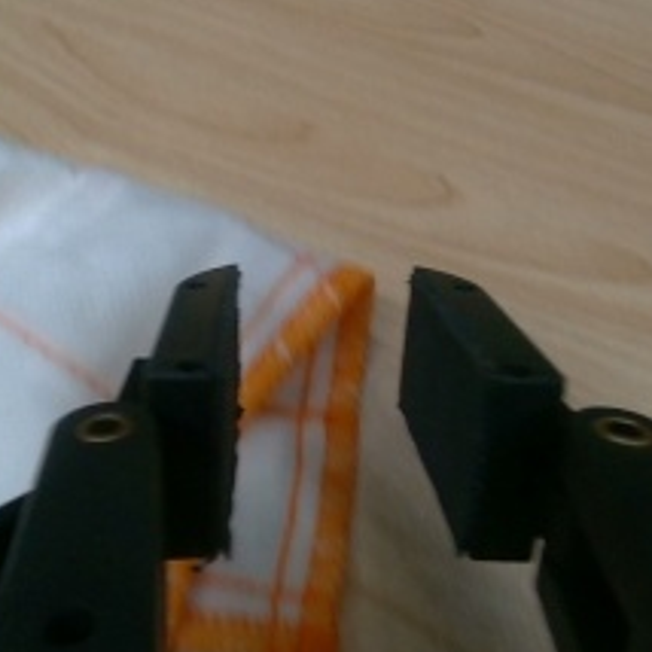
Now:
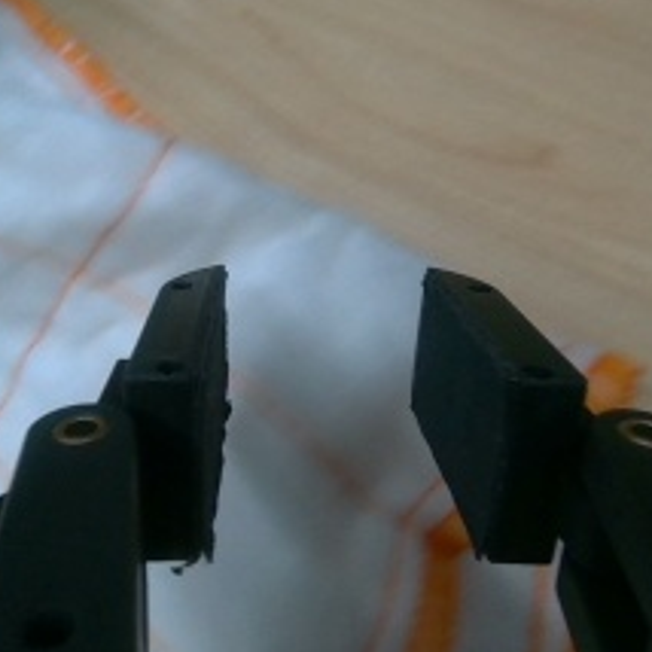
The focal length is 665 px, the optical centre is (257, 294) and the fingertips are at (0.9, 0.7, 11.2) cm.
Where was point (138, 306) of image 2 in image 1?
out of view
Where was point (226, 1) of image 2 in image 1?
[26, 16]
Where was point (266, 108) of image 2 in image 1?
[61, 106]
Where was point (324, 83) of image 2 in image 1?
[115, 82]
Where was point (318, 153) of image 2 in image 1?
[107, 142]
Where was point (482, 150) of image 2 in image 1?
[252, 132]
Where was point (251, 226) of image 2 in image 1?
[20, 191]
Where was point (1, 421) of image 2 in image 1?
out of view
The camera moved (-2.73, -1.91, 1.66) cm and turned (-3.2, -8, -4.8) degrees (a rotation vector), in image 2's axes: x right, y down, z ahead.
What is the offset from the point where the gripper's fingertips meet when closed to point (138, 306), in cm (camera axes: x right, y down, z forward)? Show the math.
Same point in image 1: out of view, so can't triangulate
Estimated depth ≈ 14.6 cm
Right of the camera = (x - centre x) * depth / focal length = (138 - 257) * 14.6 / 665 = -2.6 cm
Down from the camera = (y - centre y) * depth / focal length = (306 - 294) * 14.6 / 665 = 0.3 cm
Offset = (right, down, depth) - fingertips = (-2.6, 0.3, 14.6) - (0.9, 0.7, 11.2) = (-3.5, -0.4, 3.4) cm
Is that point where the fingertips would close? no
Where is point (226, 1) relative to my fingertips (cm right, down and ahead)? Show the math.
Same point in image 1: (26, 16)
Lens distortion: small
Corrected for the turn = (26, 16) rotated by (3.2, 8, 4.8) degrees = (146, -32)
Shift in x = 146 - 226 = -80 px
Pixels from centre = 146 - 257 = -111 px
Depth = (focal length * move right - pixels from centre * move ahead) / shift = (665 * (-2.73) - (-111) * 1.66) / (-80) = (-1815.45 - (-184.26)) / (-80) = -1631.19 / (-80) = 20.4 cm
Right of the camera = (x - centre x) * depth / focal length = (226 - 257) * 20.4 / 665 = -1.0 cm
Down from the camera = (y - centre y) * depth / focal length = (1 - 294) * 20.4 / 665 = -9.0 cm
Offset = (right, down, depth) - fingertips = (-1.0, -9.0, 20.4) - (0.9, 0.7, 11.2) = (-1.9, -9.7, 9.2) cm
Is that point where the fingertips would close? no
